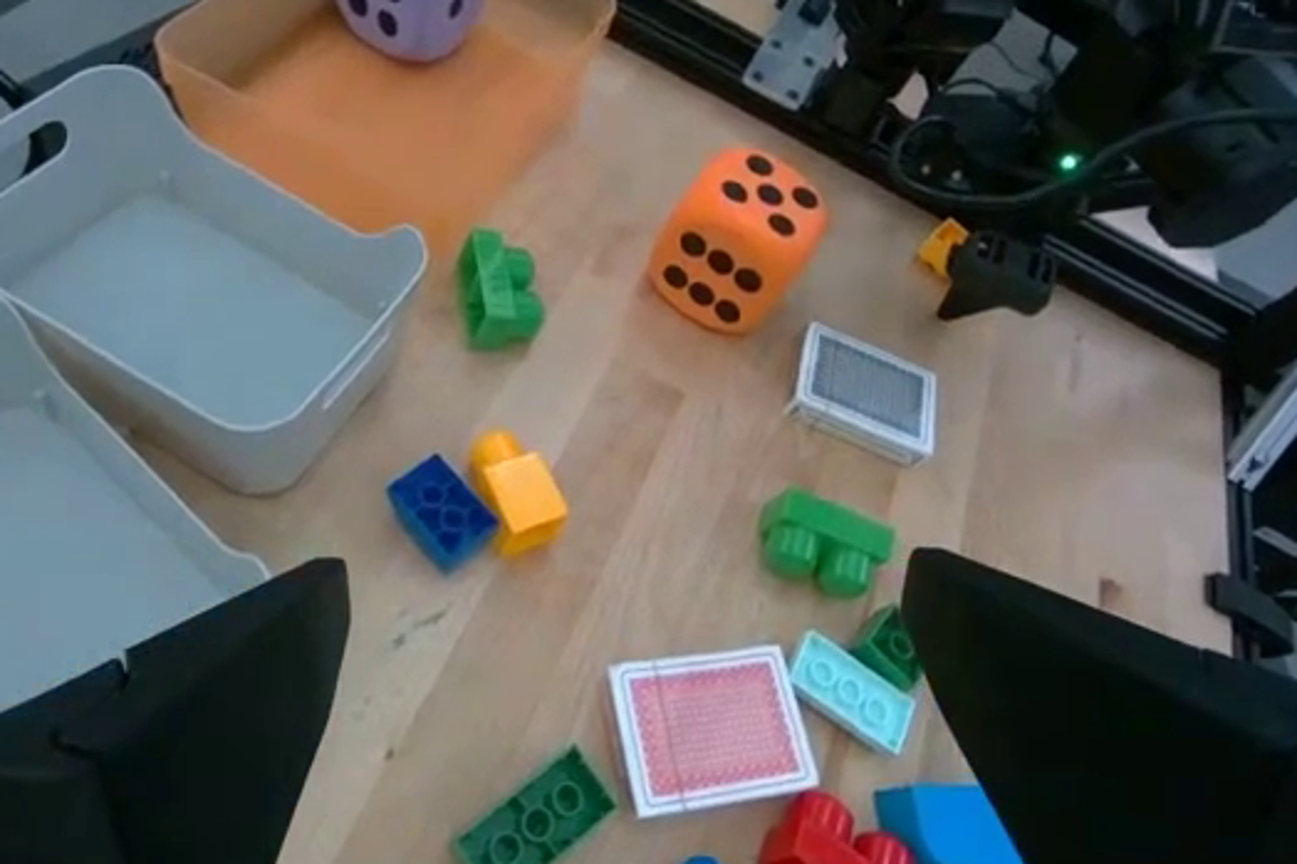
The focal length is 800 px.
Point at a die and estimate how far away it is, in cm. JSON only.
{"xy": [748, 221], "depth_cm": 44.6}
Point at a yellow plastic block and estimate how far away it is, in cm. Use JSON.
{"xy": [518, 488], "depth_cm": 38.6}
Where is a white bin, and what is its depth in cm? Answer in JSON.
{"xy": [214, 303], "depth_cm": 42.9}
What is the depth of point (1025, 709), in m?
0.083
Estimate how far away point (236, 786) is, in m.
0.078
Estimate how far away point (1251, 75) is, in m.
0.374
